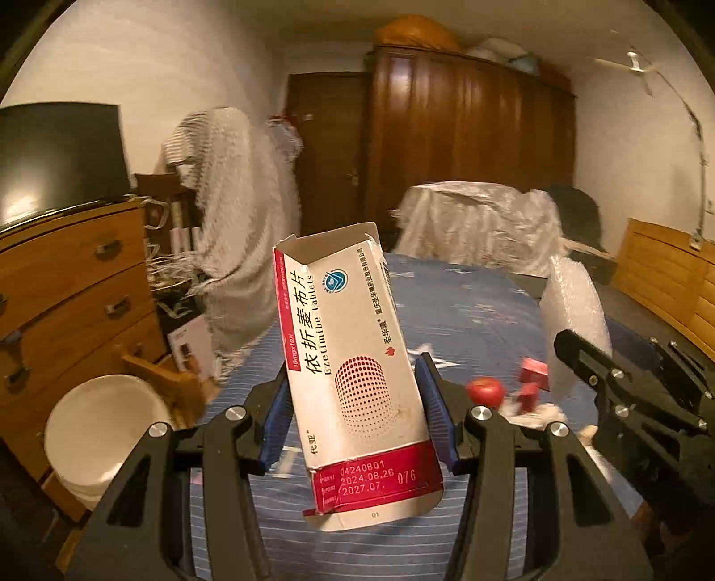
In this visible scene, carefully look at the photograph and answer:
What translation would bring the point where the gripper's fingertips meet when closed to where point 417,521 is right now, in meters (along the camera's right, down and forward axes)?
(0.067, 0.223, 0.098)

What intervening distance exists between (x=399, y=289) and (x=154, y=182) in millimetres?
1339

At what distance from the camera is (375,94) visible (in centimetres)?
183.1

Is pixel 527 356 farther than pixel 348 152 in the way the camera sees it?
No

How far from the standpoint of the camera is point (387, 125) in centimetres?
191.9

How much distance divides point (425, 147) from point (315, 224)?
1.37 meters

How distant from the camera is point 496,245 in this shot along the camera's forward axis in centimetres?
160.7

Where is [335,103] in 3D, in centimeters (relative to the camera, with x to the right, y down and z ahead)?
(-25.0, -200.0, 235.1)

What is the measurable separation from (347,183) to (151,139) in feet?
6.41

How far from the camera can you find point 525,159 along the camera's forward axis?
6.139 feet

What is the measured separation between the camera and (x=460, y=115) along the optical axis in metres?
1.82

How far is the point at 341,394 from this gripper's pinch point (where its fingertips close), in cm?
2.4

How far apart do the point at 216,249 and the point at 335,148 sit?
1.86 m

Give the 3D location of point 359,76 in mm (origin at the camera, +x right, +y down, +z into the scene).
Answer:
(6, -2291, 2191)

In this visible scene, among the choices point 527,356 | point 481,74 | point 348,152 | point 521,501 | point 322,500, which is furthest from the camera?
point 348,152

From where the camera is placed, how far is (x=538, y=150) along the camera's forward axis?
1.82 metres

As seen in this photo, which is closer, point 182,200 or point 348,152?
point 182,200

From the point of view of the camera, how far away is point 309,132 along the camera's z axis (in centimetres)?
248.2

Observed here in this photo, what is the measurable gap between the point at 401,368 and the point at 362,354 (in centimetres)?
1.8

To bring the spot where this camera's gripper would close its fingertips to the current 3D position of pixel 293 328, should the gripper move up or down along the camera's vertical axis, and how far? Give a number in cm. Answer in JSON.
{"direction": "up", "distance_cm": 2.1}

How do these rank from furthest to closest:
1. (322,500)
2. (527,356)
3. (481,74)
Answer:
(481,74) → (527,356) → (322,500)

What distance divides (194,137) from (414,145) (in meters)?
1.63

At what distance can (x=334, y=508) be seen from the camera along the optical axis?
0.269 feet

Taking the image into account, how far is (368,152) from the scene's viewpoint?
80.03 inches

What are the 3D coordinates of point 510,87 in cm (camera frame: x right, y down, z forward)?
(135.9, -187.2, 164.3)

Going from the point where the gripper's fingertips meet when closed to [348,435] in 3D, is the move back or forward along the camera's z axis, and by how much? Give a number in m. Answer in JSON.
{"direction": "back", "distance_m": 0.031}

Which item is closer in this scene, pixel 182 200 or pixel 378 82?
pixel 182 200
